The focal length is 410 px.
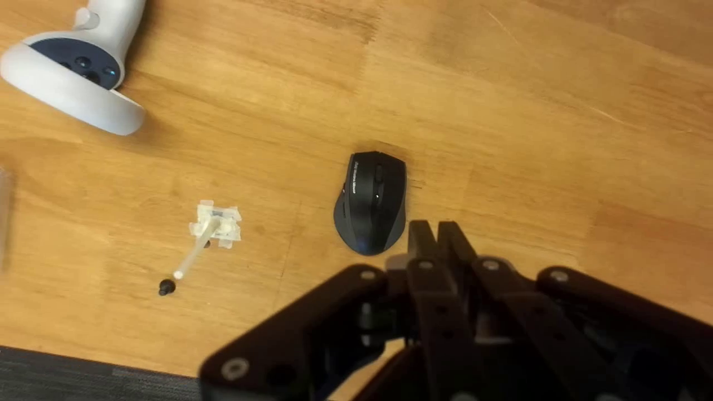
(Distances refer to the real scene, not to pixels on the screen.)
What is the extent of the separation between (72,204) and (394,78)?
323mm

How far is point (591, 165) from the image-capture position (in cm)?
42.0

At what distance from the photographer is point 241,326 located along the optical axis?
1.402 feet

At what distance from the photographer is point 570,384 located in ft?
0.240

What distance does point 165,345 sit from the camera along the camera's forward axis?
42.5 cm

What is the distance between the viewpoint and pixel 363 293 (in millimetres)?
112

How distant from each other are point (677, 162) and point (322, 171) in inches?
14.57

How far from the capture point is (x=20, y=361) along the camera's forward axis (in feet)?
4.004

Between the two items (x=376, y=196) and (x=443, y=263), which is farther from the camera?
(x=376, y=196)

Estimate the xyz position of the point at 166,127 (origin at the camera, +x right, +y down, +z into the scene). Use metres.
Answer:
(-0.176, -0.068, 0.375)

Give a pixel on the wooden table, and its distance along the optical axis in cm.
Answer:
(557, 134), 40.9 cm

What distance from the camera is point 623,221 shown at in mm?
439

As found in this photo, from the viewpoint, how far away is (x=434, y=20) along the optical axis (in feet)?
1.225

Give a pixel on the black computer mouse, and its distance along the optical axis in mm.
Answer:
(370,199), 377 mm

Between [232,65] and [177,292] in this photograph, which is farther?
[177,292]

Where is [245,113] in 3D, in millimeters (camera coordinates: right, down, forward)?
(-104, -82, 378)

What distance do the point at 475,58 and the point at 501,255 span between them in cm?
20.3

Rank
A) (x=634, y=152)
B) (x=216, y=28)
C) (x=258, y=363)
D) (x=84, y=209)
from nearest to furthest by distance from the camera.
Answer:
(x=258, y=363), (x=216, y=28), (x=84, y=209), (x=634, y=152)

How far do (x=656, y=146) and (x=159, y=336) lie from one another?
0.548 metres
